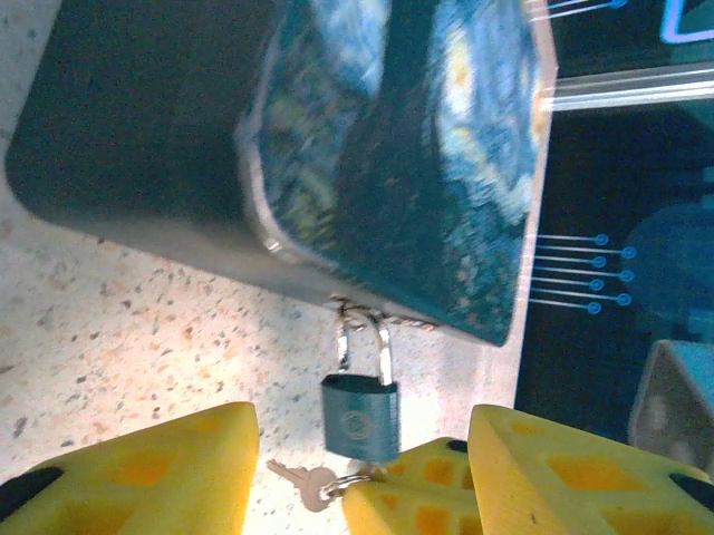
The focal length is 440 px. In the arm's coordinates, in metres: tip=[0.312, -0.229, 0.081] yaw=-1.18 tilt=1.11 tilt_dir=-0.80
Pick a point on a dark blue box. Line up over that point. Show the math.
Dark blue box: pixel (403, 144)
Going straight down, the gripper lands at: (156, 368)
Error right in the image ≈ 0.006 m
Error up in the image ≈ 0.059 m
Image right, in the arm's axes = (cos(yaw), sin(yaw)) = (cos(-1.18), sin(-1.18)) = (0.381, -0.925)
Image up, in the arm's axes = (-sin(yaw), cos(yaw)) = (0.925, 0.381)
Move = error right × image right + error up × image up = 0.006 × (0.381, -0.925) + 0.059 × (0.925, 0.381) = (0.057, 0.017) m
Target = tip + move = (0.312, -0.229) + (0.057, 0.017) = (0.369, -0.212) m
Distance to move = √(0.057² + 0.017²) = 0.059 m
Lined up before the move (within 0.02 m)? 0.059 ≥ 0.02, so no
